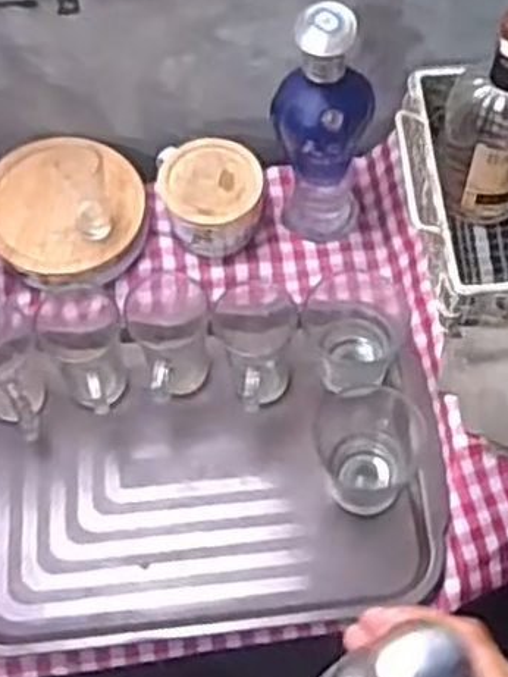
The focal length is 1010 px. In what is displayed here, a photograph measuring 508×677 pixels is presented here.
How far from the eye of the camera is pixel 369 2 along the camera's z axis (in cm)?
89.6

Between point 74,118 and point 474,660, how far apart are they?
749mm

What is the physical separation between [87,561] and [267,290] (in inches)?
11.91

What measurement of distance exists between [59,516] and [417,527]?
0.313 metres

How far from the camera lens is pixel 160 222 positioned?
1.017 meters

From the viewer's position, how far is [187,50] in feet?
3.094

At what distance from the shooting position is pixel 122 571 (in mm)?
877

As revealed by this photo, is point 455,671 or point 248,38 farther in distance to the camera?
point 248,38

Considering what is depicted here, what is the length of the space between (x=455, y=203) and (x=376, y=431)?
221 mm

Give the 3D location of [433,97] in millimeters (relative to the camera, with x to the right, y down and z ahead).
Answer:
(170, -227, 950)

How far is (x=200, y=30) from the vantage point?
0.927 m

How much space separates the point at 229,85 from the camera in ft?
3.217

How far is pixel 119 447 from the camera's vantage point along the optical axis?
940 millimetres

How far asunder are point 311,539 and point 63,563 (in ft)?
0.697

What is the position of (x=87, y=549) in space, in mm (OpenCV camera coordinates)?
(-143, 182, 886)

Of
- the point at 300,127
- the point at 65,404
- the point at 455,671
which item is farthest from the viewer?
the point at 65,404

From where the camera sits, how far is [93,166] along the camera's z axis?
0.887 metres

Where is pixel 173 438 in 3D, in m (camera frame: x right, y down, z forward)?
(-0.073, 0.092, 0.942)

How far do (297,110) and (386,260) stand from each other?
20.1 cm

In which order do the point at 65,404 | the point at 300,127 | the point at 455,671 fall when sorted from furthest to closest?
1. the point at 65,404
2. the point at 300,127
3. the point at 455,671

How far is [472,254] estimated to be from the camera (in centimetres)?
93.3

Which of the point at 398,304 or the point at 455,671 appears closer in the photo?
the point at 455,671

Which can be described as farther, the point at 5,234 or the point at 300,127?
the point at 5,234
